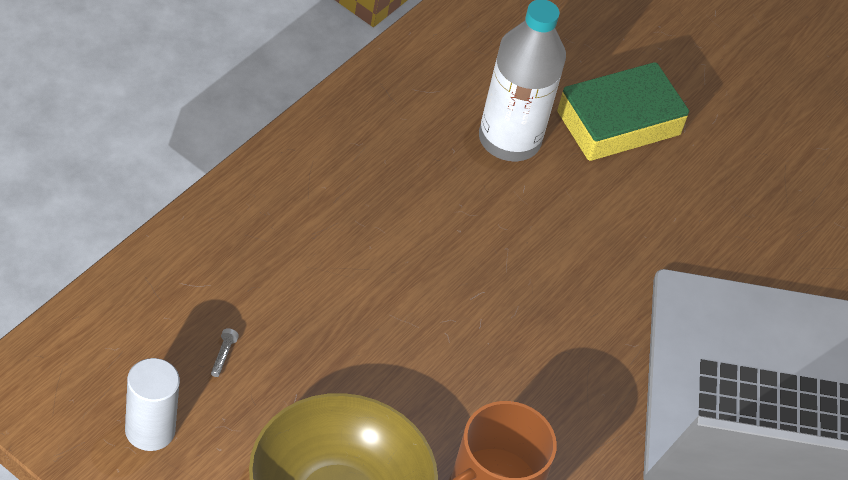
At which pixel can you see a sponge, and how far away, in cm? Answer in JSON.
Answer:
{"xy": [622, 111], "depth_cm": 211.9}

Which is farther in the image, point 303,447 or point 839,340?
point 839,340

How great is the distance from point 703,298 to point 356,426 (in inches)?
14.77

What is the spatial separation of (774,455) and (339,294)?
456 millimetres

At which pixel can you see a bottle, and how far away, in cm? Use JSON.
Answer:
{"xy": [523, 85], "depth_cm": 202.0}

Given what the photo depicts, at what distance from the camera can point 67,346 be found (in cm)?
190.5

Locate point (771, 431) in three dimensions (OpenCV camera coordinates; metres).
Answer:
(0.277, 0.152, 1.690)

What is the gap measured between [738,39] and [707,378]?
0.452m

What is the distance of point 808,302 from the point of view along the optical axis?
6.683 ft

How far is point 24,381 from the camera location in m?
1.877

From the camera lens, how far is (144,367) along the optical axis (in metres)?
1.806

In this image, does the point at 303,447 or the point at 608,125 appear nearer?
the point at 303,447

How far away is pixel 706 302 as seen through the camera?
202.0 cm

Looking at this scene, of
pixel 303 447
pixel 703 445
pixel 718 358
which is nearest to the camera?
pixel 703 445

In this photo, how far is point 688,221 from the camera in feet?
6.867

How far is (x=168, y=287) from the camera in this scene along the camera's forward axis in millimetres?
1959

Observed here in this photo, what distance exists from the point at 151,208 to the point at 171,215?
0.927m

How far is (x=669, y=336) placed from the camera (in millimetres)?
1990

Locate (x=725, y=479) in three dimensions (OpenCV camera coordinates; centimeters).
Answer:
(26.1, 20.7, 183.7)
